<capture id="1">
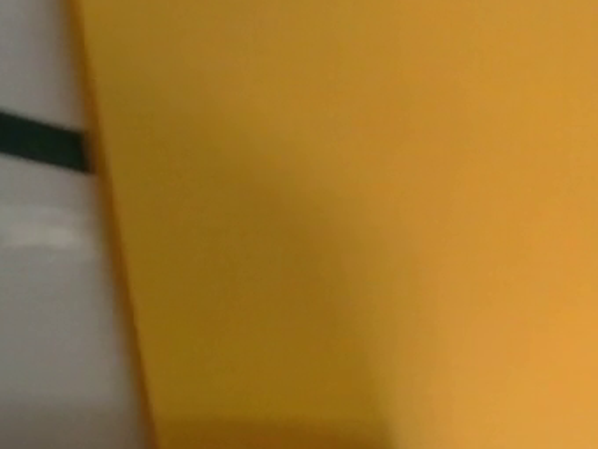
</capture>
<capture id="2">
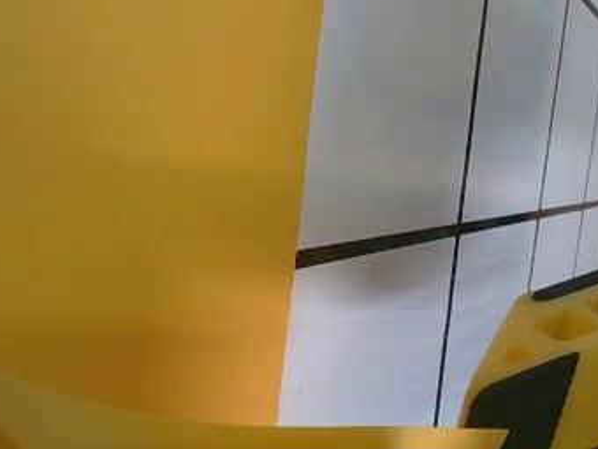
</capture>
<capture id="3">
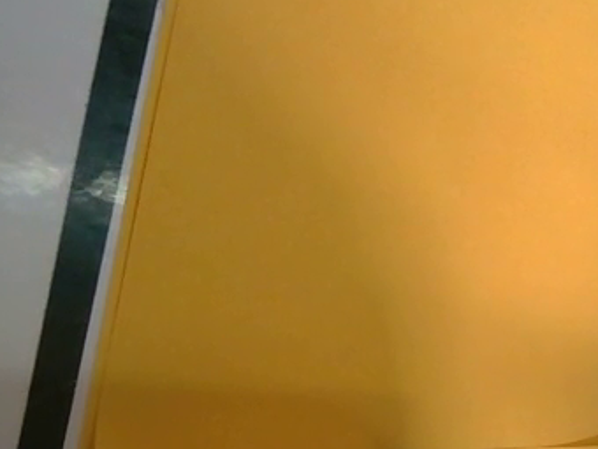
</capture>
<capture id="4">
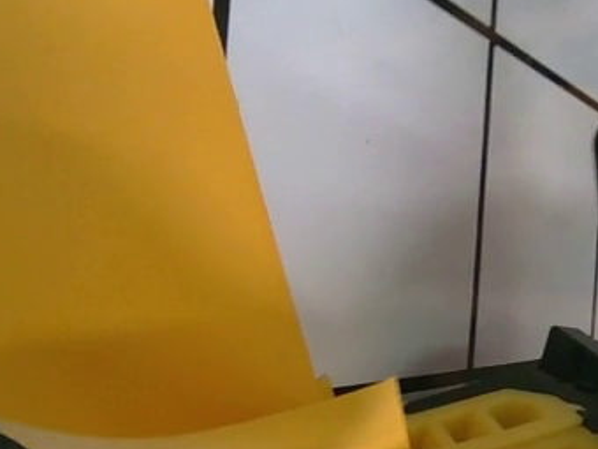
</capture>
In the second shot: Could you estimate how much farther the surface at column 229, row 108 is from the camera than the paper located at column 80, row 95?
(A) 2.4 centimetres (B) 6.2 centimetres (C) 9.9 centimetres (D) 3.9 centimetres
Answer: (A)
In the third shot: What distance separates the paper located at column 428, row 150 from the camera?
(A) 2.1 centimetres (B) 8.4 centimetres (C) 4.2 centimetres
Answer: (B)
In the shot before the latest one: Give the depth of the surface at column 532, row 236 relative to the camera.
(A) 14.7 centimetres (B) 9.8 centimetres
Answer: (B)
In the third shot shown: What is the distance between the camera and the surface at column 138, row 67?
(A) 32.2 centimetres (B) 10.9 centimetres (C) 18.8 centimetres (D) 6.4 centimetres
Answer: (D)
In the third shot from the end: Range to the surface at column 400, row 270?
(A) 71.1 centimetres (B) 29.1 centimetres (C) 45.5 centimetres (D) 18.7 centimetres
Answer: (D)
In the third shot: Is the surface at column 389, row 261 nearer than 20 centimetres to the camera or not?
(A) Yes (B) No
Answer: (A)
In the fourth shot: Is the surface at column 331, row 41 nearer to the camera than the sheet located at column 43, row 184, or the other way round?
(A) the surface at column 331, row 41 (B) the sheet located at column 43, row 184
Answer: (B)
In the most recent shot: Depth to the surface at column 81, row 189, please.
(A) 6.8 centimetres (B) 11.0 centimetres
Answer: (B)
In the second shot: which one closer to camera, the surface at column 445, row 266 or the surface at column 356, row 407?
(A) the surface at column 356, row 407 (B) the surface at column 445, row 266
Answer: (A)
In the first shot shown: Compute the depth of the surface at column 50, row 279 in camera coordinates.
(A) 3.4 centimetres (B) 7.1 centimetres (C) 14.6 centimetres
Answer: (B)
